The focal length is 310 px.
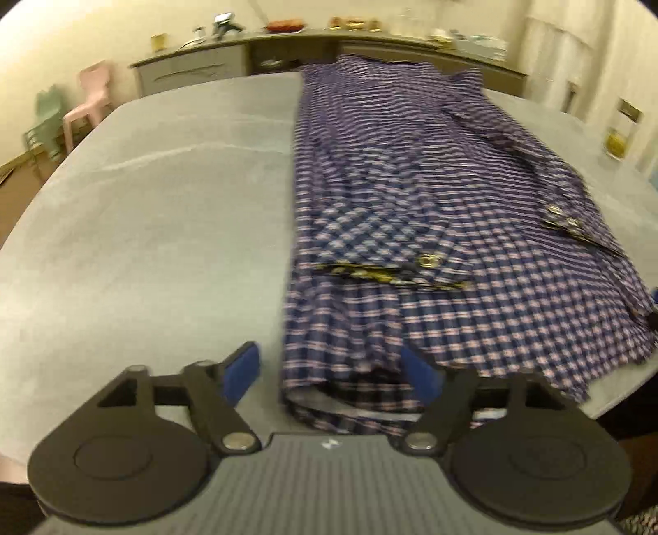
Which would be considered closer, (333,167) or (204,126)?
(333,167)

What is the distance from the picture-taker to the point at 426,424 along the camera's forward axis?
0.07 metres

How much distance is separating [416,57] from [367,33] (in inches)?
13.21

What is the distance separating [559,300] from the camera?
0.628 feet

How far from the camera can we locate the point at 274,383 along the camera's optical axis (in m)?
0.16

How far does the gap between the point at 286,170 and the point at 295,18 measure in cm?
182.6

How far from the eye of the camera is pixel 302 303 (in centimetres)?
18.9

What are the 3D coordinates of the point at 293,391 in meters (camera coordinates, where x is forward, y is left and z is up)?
(0.153, 0.021, -0.058)

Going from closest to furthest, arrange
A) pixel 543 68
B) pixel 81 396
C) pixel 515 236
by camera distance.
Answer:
pixel 81 396 < pixel 515 236 < pixel 543 68

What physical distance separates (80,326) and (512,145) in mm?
514

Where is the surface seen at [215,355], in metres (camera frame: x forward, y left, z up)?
(0.166, 0.069, -0.043)

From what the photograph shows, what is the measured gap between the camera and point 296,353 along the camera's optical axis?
0.528 ft

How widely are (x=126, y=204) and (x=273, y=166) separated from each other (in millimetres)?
156

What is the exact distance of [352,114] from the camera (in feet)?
1.21

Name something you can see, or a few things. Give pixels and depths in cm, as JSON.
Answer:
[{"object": "grey table", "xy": [144, 196], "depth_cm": 25.5}]

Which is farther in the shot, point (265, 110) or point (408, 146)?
point (265, 110)

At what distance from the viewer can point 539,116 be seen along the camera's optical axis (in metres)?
0.52

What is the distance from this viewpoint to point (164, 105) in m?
0.43
